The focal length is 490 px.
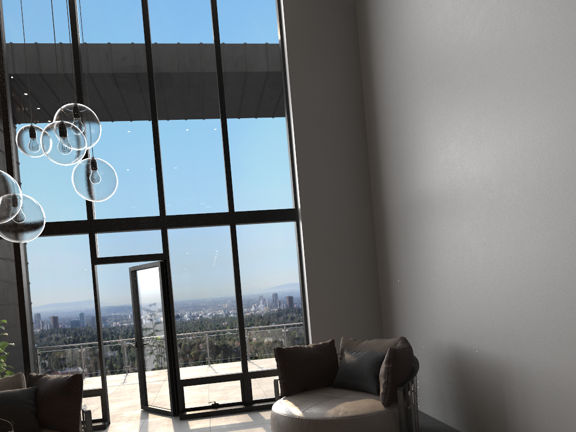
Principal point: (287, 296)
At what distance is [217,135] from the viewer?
634cm

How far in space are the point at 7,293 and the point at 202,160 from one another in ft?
9.39

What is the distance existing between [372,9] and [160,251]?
387cm

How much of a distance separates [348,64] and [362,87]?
0.34 m

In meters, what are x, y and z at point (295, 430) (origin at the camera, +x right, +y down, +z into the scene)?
(0.06, 1.14, 4.19)

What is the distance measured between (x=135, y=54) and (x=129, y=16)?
0.48 metres

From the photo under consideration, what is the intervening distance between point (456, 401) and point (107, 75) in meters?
5.56

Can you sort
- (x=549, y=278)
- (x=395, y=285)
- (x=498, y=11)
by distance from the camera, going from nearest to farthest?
(x=549, y=278)
(x=498, y=11)
(x=395, y=285)

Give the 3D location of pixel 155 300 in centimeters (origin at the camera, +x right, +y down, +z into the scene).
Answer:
(-172, 5, 641)

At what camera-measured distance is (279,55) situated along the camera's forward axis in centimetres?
649

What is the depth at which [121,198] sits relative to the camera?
6.14 m

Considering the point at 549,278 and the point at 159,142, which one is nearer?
the point at 549,278

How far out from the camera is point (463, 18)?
398 centimetres

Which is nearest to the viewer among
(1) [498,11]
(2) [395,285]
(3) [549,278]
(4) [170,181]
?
(3) [549,278]

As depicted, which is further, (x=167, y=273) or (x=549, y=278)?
(x=167, y=273)

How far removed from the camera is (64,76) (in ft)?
19.8

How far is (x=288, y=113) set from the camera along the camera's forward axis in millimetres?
6392

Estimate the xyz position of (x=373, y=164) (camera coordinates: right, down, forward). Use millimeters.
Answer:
(1082, -1671, 6250)

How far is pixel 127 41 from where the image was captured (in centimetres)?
617

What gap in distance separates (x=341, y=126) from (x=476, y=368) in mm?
3628

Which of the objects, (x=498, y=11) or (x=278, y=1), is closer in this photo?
(x=498, y=11)

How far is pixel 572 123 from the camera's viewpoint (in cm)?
294

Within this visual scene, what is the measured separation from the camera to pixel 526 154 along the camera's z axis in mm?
3362
